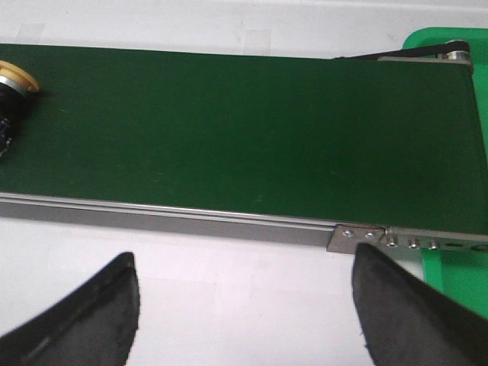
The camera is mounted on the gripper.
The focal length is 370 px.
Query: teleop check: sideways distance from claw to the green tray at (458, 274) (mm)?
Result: right: 175 millimeters
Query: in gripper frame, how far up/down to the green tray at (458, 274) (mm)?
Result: down: 117 millimeters
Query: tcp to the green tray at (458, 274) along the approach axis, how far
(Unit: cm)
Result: 16.8 centimeters
